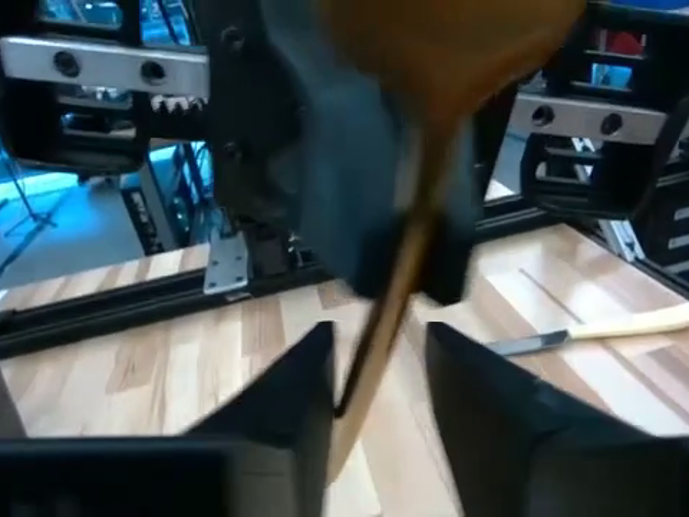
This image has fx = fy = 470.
How far does the point at (537, 323) sit from the point at (6, 104), in mm? A rough figure will do. Reply in plain English.
About 411 millimetres.
Taking 680 millimetres as the threshold, is the point at (518, 295) beyond it from the camera?
No
camera to the point at (6, 104) distance pls
(in mm) A rough figure will do. Reply in plain English.
The depth is 114 millimetres.
